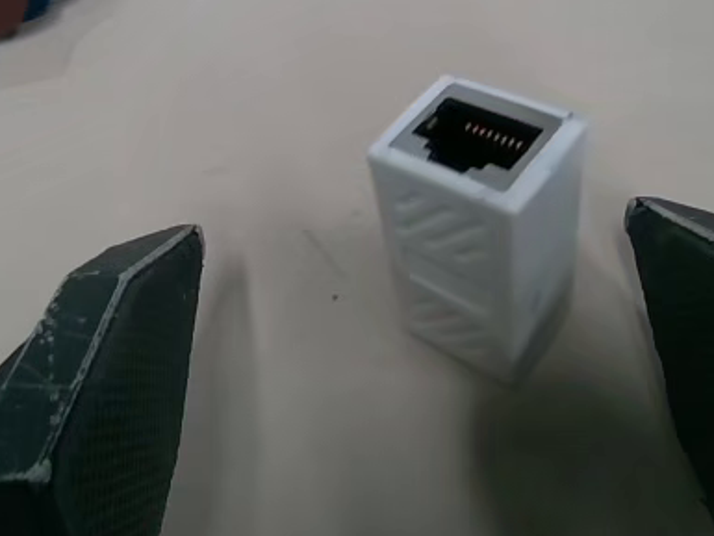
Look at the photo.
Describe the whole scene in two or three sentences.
A white, box-shaped network coupler stands on end on a pale surface, with its socket and metal contacts facing up. Two dark, scuffed gripper fingers come in from the left and right edges, on either side of it. A bit of something reddish-brown and blue shows in the top left corner.
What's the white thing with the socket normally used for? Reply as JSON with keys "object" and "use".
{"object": "Ethernet coupler", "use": "joining two network cables end to end"}
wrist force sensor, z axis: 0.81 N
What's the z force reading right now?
0.81 N
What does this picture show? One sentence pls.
A wrist-camera view of a small white Ethernet coupler standing between two dark gripper fingers on a pale surface.
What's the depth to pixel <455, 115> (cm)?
8.9 centimeters
